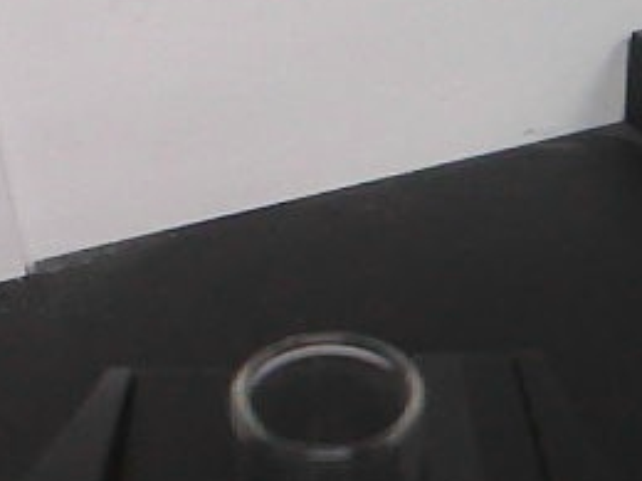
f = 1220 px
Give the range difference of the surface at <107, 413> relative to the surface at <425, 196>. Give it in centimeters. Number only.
-68.4
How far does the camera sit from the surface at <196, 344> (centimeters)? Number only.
68.4
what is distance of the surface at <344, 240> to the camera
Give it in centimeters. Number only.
75.7
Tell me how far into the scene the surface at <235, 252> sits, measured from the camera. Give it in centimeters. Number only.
75.6
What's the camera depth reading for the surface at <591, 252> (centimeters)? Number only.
72.6
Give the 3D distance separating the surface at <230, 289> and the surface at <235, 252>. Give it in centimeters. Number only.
4.0
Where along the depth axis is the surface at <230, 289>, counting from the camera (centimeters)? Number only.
72.3
